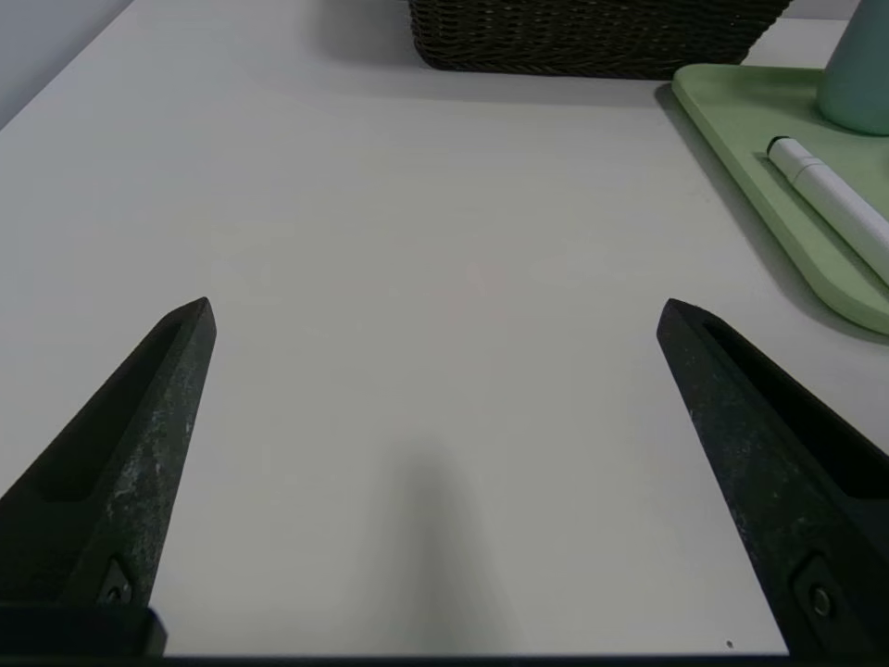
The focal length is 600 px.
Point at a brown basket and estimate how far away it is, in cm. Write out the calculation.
Position in the image: (580, 38)
Opposite edges: (414, 39), (757, 39)
Size in the image = 757 − 414 = 343 px
True size ≈ 23.4 cm
Depth = focal length × true size ÷ size in the image = 600 × 23.4 ÷ 343 = 40.9 cm
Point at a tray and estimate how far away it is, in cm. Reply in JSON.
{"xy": [748, 105], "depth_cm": 39.5}
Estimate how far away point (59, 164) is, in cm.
33.2
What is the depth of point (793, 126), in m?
0.379
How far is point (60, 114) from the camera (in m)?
0.373
